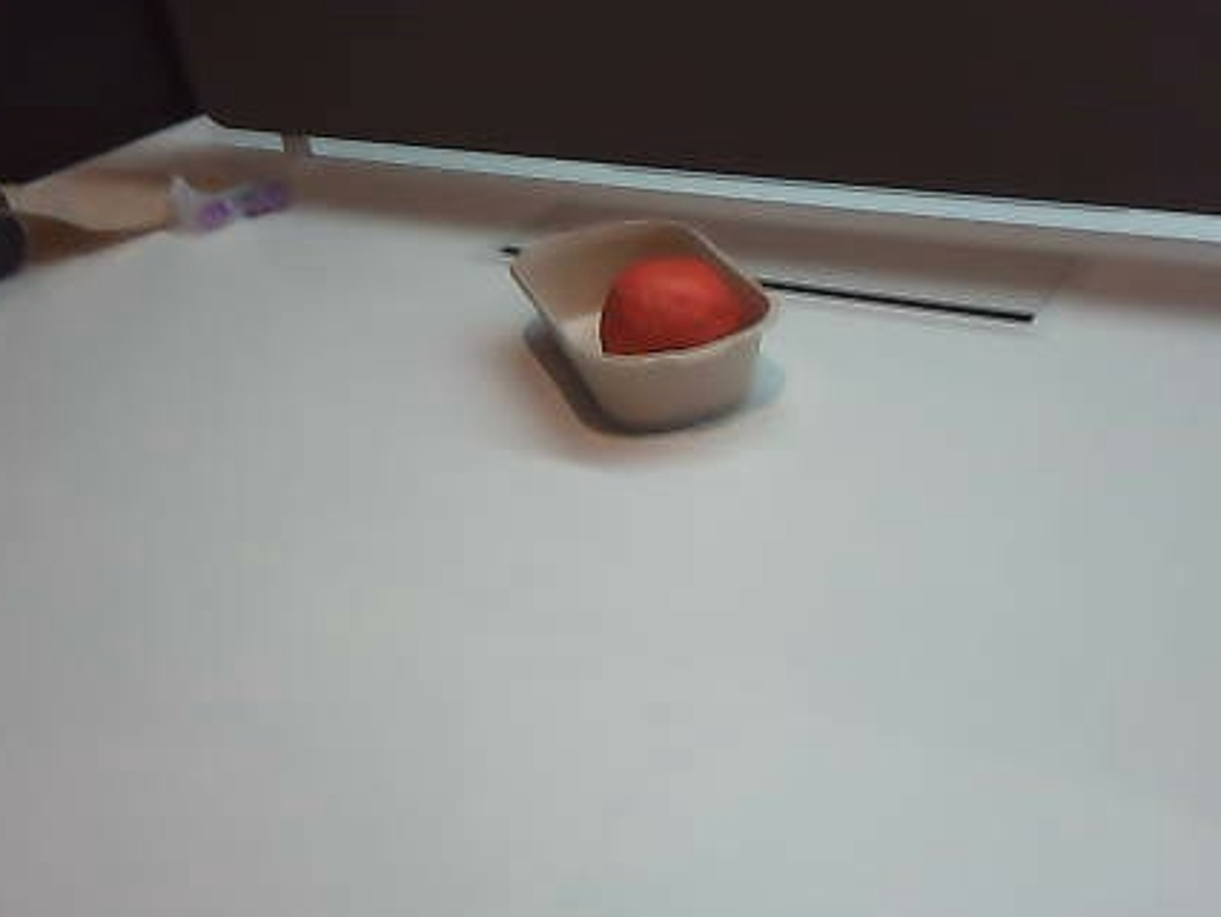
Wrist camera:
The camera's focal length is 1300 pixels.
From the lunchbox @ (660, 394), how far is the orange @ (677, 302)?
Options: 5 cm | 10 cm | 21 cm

5 cm

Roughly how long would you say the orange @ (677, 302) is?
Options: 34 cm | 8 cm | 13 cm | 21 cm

8 cm

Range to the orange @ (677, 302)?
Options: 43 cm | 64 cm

64 cm

